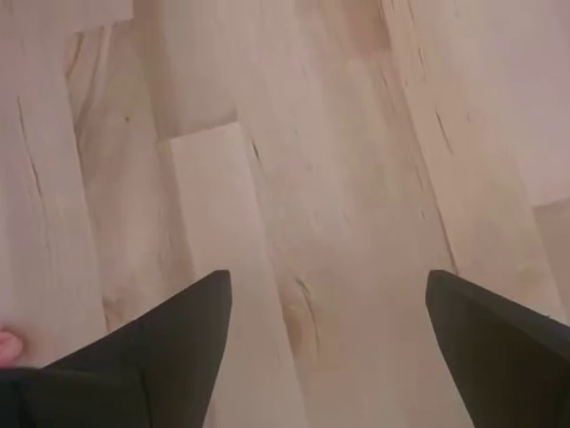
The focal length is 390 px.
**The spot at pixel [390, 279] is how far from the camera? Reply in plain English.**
Looking through the camera, the spot at pixel [390, 279] is about 0.198 m away.

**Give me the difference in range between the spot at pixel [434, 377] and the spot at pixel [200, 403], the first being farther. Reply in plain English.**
How much farther the spot at pixel [434, 377] is than the spot at pixel [200, 403] from the camera: 0.110 m.

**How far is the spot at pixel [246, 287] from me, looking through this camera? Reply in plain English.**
From the viewpoint of this photo, the spot at pixel [246, 287] is 0.203 m away.

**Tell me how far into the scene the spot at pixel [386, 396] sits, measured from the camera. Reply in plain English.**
The distance from the camera to the spot at pixel [386, 396] comes out to 0.190 m.

